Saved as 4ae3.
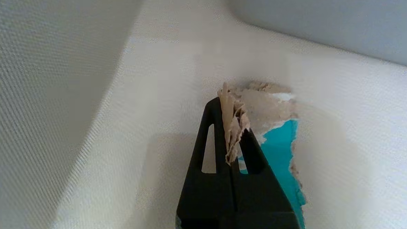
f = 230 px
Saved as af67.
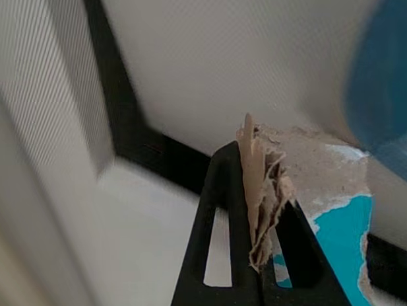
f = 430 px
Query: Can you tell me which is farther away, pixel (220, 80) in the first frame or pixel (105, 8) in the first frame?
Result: That's pixel (105, 8) in the first frame.
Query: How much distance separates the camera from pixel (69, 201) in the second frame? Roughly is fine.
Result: Depth: 0.24 meters.
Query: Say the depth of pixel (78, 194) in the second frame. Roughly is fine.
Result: Close to 0.23 meters.
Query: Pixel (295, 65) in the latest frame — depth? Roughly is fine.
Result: About 0.11 meters from the camera.
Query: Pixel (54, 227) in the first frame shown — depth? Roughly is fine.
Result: 0.14 meters from the camera.
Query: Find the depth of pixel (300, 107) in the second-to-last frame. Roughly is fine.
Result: 0.17 meters, roughly.
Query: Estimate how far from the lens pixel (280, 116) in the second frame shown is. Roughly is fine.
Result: Estimated at 0.13 meters.
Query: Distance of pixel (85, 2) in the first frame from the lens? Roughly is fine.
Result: I'd estimate 0.19 meters.
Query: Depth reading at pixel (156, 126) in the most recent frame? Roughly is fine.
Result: It's 0.16 meters away.
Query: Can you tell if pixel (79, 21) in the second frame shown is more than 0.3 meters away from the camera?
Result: Nope
